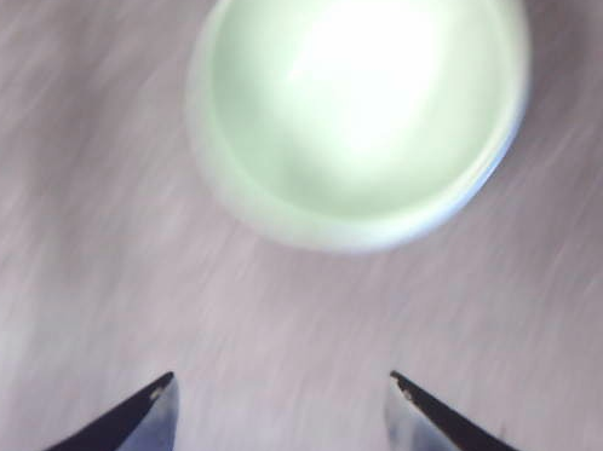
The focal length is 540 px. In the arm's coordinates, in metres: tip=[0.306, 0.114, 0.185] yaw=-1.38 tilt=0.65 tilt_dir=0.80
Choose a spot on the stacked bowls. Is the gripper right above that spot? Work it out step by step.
Stacked bowls: at (359, 109)
Going straight down, the gripper lands at: (410, 376)
Offset right in the image ≈ -0.021 m
Offset up in the image ≈ 0.148 m
Image right, in the arm's axes = (cos(yaw), sin(yaw)) = (cos(-1.38), sin(-1.38)) = (0.190, -0.982)
Image up, in the arm's axes = (-sin(yaw), cos(yaw)) = (0.982, 0.190)
Move = offset right * image right + offset up * image up = -0.021 * (0.190, -0.982) + 0.148 * (0.982, 0.190) = (0.141, 0.049) m
Goal = tip + move = (0.306, 0.114) + (0.141, 0.049) = (0.447, 0.163) m
Distance to move = sqrt(0.141^2 + 0.049^2) = 0.149 m
Lined up (within 0.02 m)? 0.149 >= 0.02, so no
